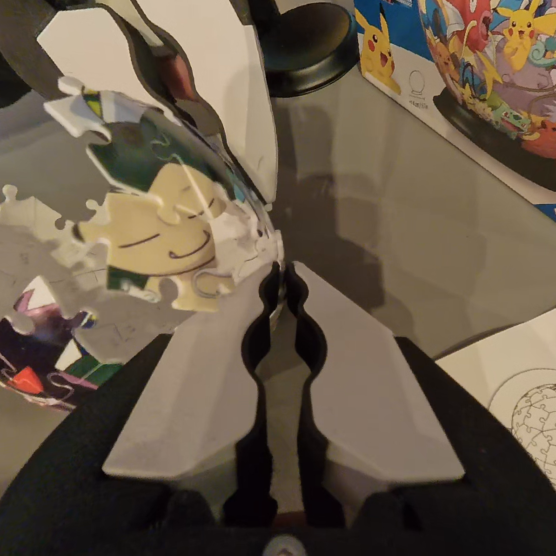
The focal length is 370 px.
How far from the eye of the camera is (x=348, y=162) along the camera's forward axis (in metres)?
0.229

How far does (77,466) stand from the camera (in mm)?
63

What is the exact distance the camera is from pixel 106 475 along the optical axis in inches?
2.43

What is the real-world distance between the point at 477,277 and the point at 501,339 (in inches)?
1.23

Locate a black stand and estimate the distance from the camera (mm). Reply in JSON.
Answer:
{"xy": [306, 50], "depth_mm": 270}

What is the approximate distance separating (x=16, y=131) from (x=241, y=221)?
0.360 metres

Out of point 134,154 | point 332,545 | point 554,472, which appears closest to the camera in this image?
point 332,545

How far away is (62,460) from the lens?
6.4 cm

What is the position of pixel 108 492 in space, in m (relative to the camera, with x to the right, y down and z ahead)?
(-0.028, 0.035, 0.059)

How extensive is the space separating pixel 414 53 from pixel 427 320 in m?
0.137

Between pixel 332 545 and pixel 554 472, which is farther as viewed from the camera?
pixel 554 472

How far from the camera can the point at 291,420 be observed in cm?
16.7

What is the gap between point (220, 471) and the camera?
0.065 meters

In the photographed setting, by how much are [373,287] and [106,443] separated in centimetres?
14.5

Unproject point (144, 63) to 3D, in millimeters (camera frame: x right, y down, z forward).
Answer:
(-47, -74, 138)

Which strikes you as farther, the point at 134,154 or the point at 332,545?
the point at 134,154

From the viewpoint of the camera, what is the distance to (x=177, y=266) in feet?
0.329

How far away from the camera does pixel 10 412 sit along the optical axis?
215mm
